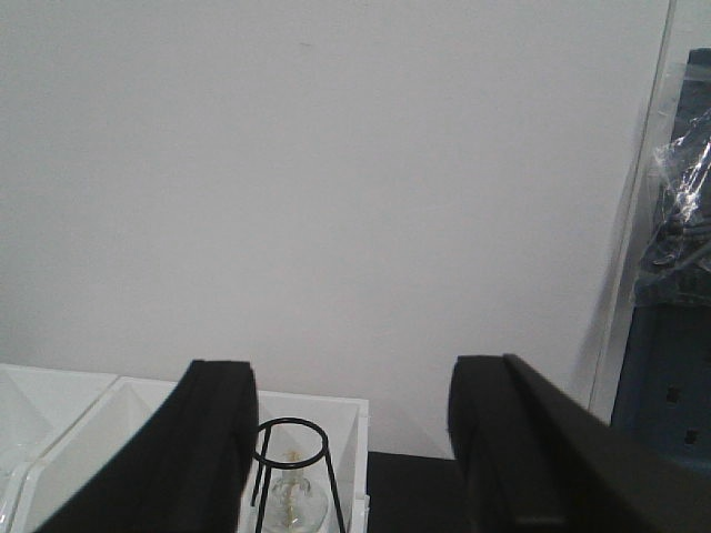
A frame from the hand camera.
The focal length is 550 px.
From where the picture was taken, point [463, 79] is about 63 centimetres away.
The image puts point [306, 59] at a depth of 63 centimetres.
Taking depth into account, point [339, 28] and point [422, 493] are 57 centimetres apart.
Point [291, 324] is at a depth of 72 centimetres.
